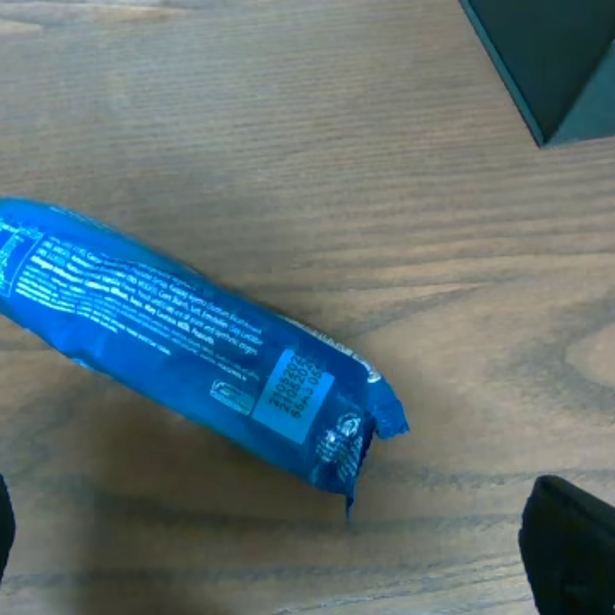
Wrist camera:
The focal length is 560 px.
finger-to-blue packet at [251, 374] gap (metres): 0.071
